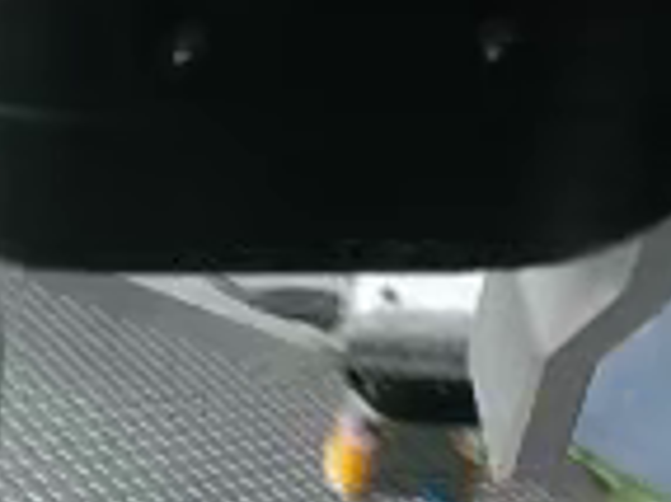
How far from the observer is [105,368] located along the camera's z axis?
0.82 meters

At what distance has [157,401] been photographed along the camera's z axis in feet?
2.67

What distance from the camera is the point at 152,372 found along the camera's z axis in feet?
2.77

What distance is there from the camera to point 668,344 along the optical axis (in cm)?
119.8

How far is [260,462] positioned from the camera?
800mm

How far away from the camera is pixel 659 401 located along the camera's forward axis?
115.0 centimetres

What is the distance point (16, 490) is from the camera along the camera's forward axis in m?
0.67

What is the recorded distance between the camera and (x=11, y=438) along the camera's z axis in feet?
2.33

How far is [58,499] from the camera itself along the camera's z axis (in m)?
0.68
